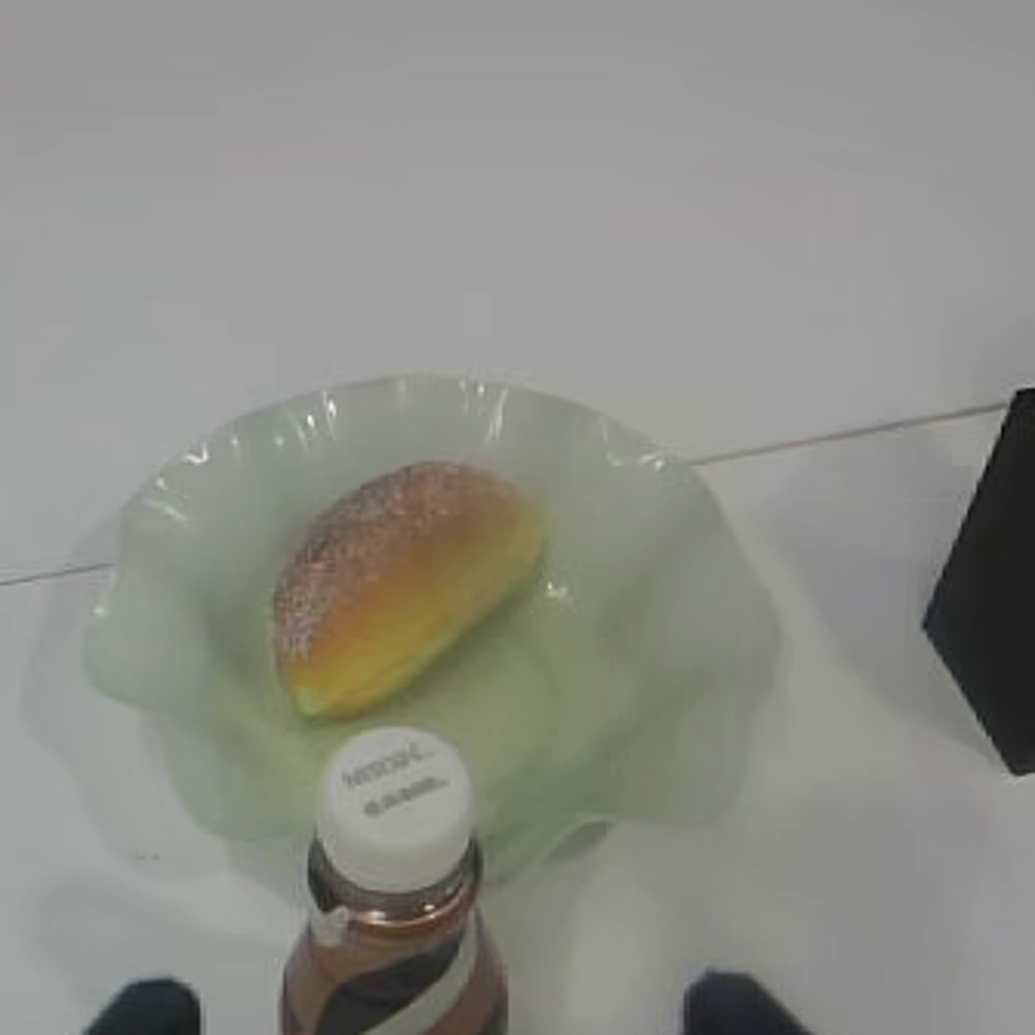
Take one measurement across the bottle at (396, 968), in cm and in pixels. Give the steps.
Real size ~ 5.0 cm
Opposite edges: (288, 968), (500, 968)
Size in pixels = 500 - 288 = 212 px
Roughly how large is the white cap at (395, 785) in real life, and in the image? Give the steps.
Real size ~ 3.3 cm
Opposite edges: (395, 728), (395, 891)
Size in pixels = 891 - 728 = 163 px
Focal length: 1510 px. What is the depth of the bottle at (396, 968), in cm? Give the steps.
Distance from the camera = focal length * real size / size in pixels = 1510 * 5.0 / 212 = 35.6 cm
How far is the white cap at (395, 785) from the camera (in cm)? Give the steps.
Distance from the camera = focal length * real size / size in pixels = 1510 * 3.3 / 163 = 30.6 cm
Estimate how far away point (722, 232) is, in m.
0.71
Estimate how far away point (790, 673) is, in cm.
54.0
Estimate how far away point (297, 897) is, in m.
0.48
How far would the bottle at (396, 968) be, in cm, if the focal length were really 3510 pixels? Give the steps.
Distance from the camera = focal length * real size / size in pixels = 3510 * 5.0 / 212 = 82.8 cm
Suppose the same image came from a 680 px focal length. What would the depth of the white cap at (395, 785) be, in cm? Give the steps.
Distance from the camera = focal length * real size / size in pixels = 680 * 3.3 / 163 = 13.8 cm
